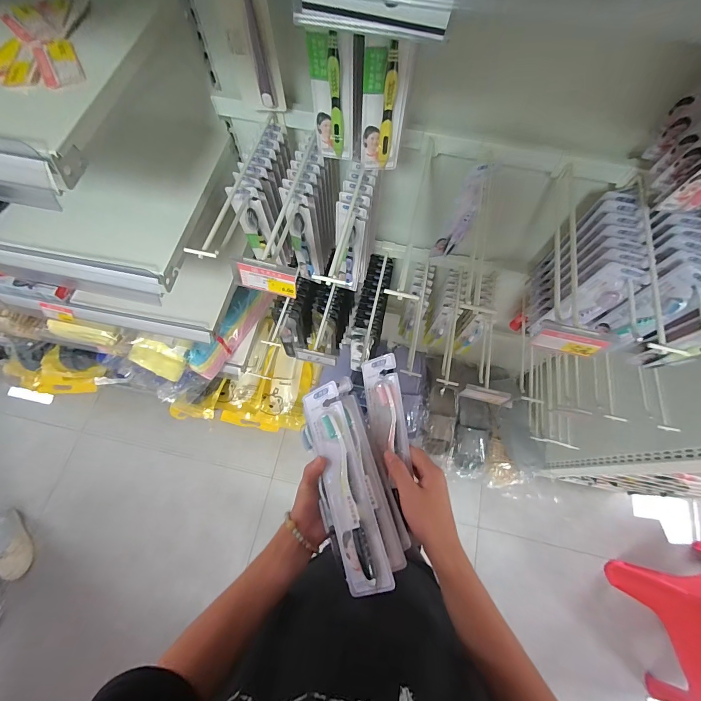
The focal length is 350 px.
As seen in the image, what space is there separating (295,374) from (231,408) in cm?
25.3

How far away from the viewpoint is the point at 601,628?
1.274 meters

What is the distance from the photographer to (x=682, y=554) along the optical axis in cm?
132.8

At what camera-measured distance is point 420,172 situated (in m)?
0.602

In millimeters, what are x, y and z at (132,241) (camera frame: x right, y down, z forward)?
(-424, -211, 678)

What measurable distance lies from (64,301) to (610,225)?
970mm

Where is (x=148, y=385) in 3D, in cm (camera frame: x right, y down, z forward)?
(-80.3, 14.0, 138.3)

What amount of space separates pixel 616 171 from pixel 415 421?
91.3 cm

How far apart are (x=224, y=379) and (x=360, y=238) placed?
88.7 cm

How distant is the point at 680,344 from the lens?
1.770 ft

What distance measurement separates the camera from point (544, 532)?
129.0 cm

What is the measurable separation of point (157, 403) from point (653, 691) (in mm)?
1985

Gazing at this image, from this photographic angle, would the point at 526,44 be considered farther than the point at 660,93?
Yes

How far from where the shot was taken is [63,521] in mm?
1313

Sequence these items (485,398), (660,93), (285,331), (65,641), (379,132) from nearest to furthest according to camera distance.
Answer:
(379,132) → (660,93) → (485,398) → (285,331) → (65,641)

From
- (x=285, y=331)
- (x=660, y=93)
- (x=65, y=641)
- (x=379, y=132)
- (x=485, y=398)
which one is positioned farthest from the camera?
(x=65, y=641)

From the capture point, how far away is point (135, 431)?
4.604ft

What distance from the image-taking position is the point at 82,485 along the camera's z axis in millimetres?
1359

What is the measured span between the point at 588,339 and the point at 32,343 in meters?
1.616

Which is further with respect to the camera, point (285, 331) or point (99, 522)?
point (99, 522)

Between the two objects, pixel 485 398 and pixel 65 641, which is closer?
pixel 485 398

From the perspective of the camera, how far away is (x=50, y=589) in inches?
49.22

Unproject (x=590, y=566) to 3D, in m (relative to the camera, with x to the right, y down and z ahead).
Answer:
(0.900, 0.810, 1.302)
